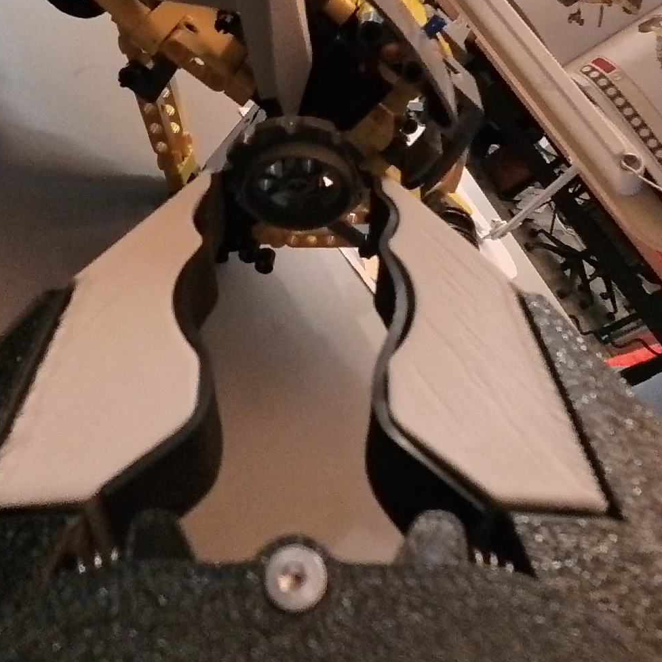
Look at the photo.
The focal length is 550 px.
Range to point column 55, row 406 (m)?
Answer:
0.075m.
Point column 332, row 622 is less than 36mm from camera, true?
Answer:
Nope.
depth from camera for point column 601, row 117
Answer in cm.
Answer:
32.6cm.
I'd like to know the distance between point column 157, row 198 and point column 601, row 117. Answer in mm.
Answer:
274mm.
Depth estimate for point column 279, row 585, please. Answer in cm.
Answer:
5.8cm.
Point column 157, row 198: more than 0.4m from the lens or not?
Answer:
Nope.
